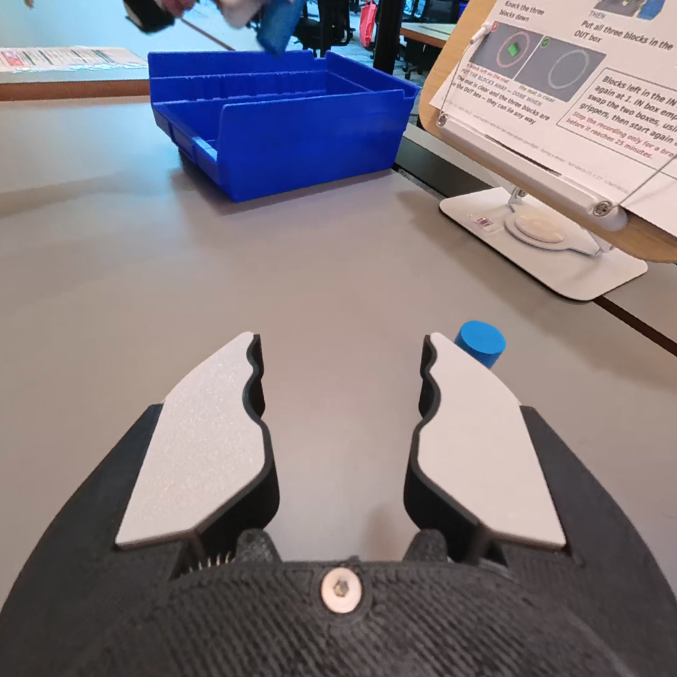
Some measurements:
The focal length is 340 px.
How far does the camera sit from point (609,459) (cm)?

23.2 cm.

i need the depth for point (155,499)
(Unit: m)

0.065 m.

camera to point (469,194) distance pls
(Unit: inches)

19.4 in.

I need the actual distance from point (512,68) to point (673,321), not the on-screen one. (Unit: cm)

29.8 cm.

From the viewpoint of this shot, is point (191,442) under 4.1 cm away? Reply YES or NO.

NO.

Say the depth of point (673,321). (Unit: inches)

13.6 in.

